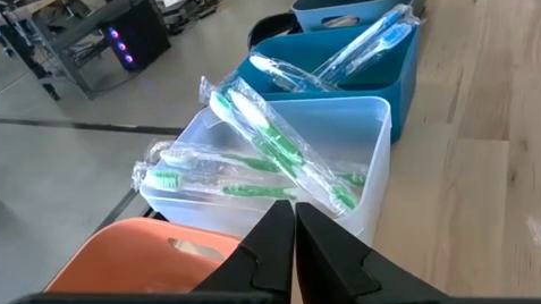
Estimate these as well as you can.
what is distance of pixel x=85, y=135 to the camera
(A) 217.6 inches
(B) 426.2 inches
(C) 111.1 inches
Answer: C
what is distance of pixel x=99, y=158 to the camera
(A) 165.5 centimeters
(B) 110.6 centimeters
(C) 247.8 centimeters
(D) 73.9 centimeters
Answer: C
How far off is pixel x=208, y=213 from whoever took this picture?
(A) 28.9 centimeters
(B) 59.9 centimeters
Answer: A
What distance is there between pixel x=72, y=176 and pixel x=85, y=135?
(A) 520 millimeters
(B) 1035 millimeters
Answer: A
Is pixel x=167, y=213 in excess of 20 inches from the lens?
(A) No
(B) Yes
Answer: A
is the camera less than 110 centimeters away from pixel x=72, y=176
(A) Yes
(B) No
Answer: B
